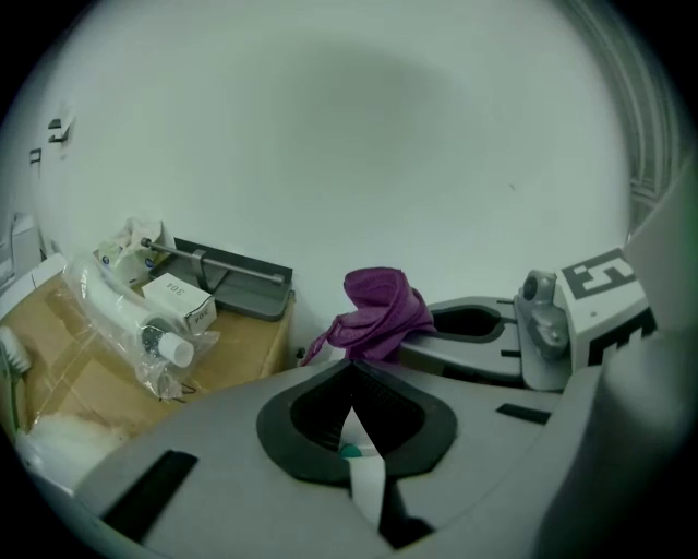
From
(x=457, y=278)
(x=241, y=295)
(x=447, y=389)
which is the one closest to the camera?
(x=447, y=389)

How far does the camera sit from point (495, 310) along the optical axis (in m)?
0.11

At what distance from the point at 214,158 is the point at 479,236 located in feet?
1.86

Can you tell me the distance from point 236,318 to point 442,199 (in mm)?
435

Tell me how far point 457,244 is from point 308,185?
325mm

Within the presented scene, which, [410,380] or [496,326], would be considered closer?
[410,380]

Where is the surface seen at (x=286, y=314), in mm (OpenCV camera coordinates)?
(-119, 69, 292)

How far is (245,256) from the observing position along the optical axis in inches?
11.98

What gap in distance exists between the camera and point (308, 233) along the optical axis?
296 millimetres

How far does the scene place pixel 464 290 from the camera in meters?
0.38

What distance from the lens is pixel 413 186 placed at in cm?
26.5

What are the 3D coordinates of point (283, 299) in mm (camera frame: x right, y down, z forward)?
(-127, 41, 297)

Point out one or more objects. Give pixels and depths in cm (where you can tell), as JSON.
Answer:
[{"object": "grey tray", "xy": [235, 280], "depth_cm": 29.6}, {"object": "small box", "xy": [180, 302]}, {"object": "white wall", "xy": [360, 143], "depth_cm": 22.8}]

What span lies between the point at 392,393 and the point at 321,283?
0.29 m

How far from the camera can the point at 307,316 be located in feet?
1.27

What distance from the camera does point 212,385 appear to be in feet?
0.47

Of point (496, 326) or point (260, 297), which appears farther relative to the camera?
point (260, 297)

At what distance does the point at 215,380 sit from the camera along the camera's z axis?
0.15 meters
